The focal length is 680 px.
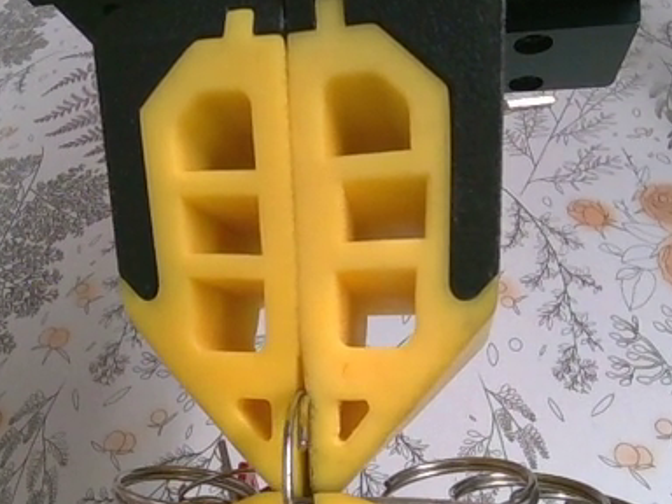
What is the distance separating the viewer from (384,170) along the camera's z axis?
0.08 metres

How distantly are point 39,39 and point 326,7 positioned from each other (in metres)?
0.49

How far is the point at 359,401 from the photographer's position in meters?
0.09

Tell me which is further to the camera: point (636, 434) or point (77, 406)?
point (77, 406)

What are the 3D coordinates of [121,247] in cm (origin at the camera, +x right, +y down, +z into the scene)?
(-3.0, -0.1, 9.4)

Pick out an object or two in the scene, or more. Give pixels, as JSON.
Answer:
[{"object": "keyring", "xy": [480, 487]}]

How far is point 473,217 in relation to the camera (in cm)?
8.4

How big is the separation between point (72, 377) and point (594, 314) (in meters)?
0.23

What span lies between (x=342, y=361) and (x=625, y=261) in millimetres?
270

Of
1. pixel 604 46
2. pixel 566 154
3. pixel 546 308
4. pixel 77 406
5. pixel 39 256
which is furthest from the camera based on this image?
pixel 566 154

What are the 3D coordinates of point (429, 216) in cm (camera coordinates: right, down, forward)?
(1.1, -0.4, 8.5)

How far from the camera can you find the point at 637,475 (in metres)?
0.26

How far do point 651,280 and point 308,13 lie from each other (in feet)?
0.91

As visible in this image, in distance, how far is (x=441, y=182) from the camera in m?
0.08

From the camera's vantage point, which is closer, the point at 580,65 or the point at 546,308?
the point at 580,65

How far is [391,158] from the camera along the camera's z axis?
0.277 ft

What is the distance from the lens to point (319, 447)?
91mm

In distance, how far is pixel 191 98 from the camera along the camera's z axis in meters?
0.09
